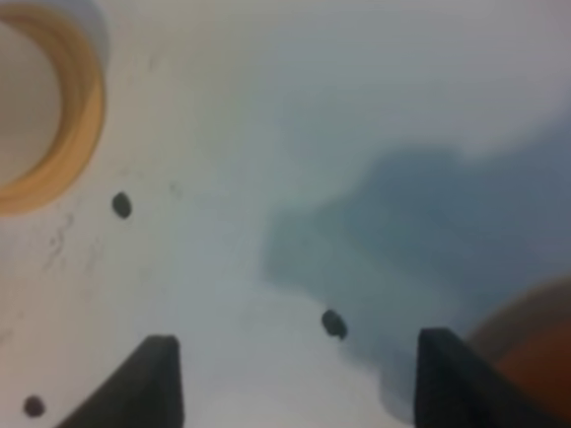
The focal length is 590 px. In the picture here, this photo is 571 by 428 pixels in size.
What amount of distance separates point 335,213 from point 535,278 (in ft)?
0.186

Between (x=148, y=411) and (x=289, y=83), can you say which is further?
(x=289, y=83)

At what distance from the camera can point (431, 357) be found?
0.107 metres

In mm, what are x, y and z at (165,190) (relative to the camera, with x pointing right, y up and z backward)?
(-38, 7, -189)

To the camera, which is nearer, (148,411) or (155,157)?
(148,411)

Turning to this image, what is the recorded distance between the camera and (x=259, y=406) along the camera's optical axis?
0.176 m

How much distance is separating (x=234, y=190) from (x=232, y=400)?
6.3 centimetres

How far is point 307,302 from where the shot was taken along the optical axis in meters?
0.176

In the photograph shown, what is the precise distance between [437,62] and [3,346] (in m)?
0.164

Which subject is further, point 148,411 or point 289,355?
point 289,355

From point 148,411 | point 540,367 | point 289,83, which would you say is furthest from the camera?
point 289,83

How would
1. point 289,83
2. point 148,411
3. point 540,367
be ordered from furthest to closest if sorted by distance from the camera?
point 289,83, point 540,367, point 148,411

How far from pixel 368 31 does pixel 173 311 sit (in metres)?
0.104

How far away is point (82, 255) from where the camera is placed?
19.3 centimetres

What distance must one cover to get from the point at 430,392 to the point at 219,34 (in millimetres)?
129

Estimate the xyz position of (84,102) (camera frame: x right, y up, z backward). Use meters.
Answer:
(-0.066, 0.037, -0.194)

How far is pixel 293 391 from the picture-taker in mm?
174

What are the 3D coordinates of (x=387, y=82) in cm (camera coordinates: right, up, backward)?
(3.0, 3.9, -17.6)

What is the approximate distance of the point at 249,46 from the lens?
18.6 centimetres

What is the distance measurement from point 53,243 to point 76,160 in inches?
1.12

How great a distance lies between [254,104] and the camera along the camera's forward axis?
0.184 meters

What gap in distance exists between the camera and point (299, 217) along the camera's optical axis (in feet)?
0.585

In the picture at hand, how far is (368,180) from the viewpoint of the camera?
0.175m
